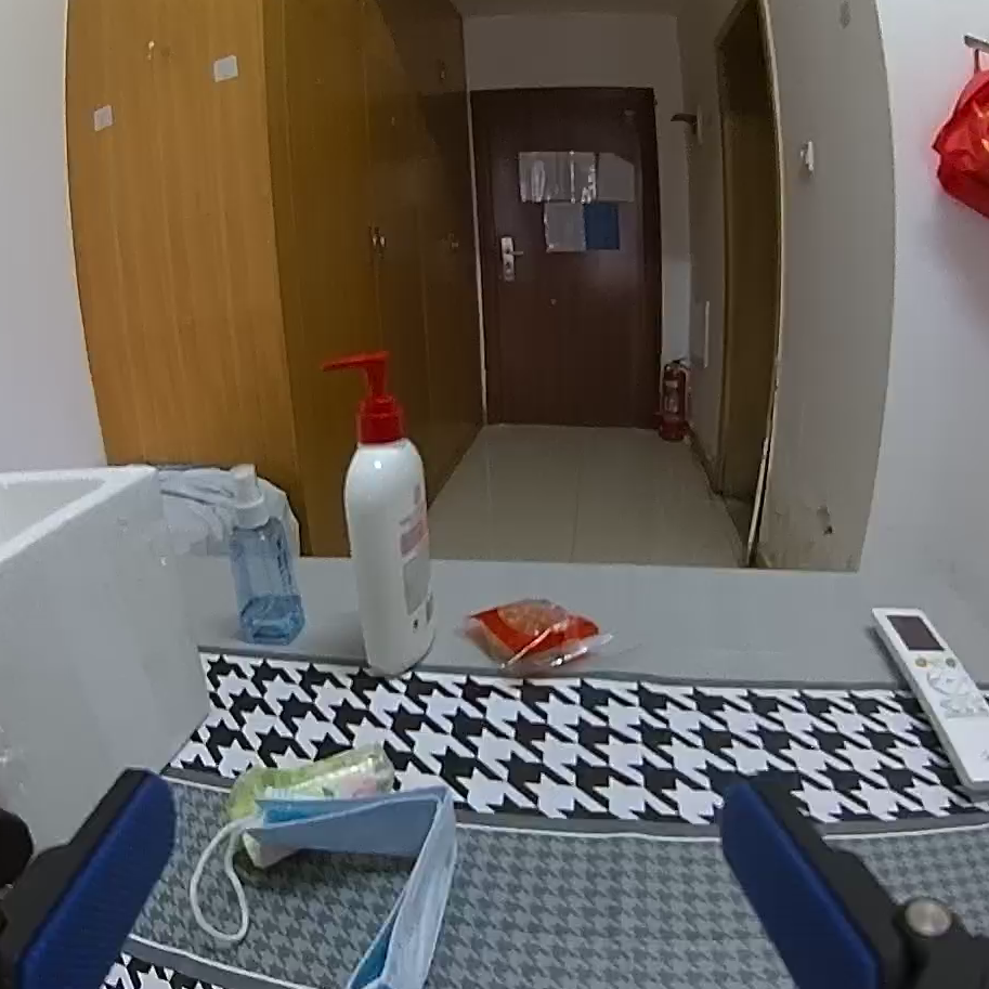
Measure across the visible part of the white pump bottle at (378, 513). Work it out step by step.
Real size ≈ 5.2 cm
Opposite edges: (344, 518), (427, 507)
Size in pixels = √((427 − 344)² + (518 − 507)²) = 84 px
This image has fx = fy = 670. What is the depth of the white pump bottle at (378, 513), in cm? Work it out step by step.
Distance = focal length × real size / size in pixels = 670 × 5.2 / 84 = 41.5 cm
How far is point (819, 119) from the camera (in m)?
1.141
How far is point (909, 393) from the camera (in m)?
1.036
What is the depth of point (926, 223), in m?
0.871
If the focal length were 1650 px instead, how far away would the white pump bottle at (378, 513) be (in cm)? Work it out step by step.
Distance = focal length × real size / size in pixels = 1650 × 5.2 / 84 = 102.1 cm
